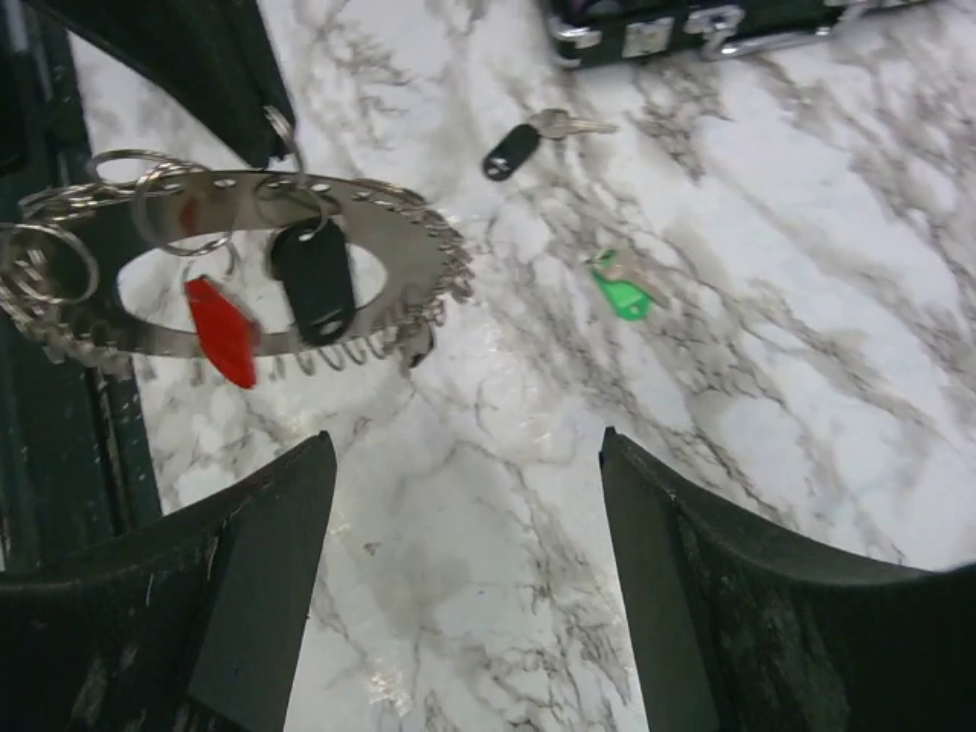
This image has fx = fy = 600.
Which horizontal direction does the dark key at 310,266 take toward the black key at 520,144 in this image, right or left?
right
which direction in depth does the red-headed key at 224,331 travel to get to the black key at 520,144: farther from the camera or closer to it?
farther
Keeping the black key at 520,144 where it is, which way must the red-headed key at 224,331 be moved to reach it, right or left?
right
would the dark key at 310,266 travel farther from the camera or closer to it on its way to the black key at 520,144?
farther
